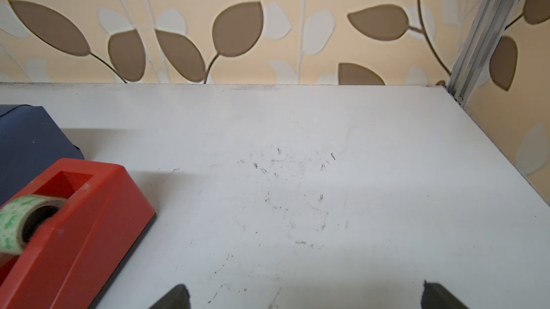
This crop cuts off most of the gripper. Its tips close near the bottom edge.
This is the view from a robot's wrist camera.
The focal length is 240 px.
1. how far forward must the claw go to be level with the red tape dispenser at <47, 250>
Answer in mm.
Approximately 46 millimeters.
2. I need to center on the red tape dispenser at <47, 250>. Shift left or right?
Easy: left.
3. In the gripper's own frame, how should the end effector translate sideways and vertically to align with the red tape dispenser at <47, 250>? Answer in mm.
Shift 162 millimeters left and 23 millimeters down.
